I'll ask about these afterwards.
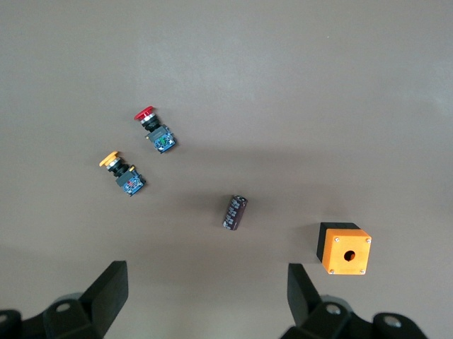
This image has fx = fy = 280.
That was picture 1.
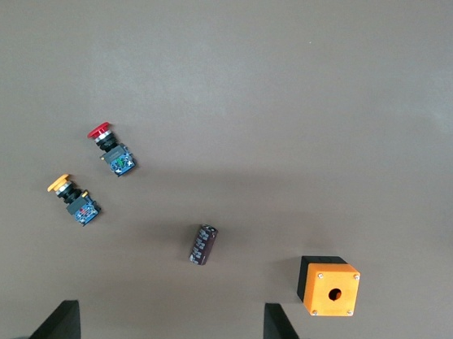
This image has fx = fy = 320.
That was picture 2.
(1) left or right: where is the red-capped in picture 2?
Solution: left
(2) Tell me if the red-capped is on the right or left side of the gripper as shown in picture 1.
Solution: left
